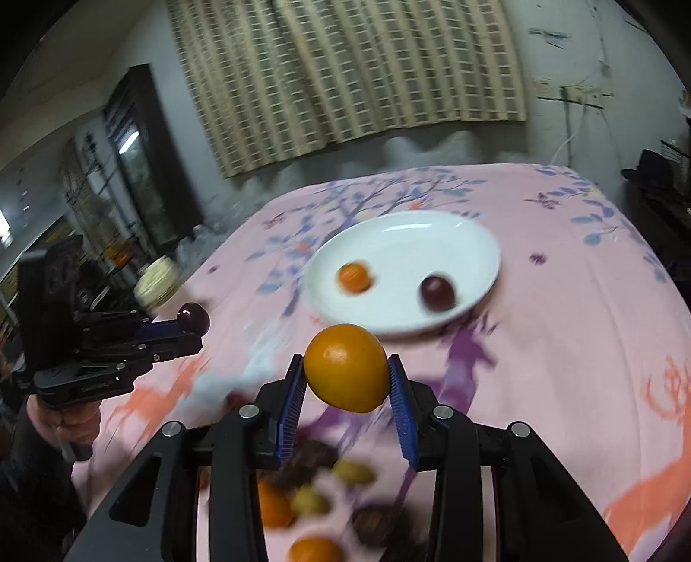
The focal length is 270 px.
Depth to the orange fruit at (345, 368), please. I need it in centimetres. 9.8
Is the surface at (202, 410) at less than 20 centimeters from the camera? No
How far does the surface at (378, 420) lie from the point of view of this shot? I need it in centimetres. 20.9
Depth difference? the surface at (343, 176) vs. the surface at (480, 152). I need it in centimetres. 26.4
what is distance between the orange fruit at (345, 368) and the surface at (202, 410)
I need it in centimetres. 26.5
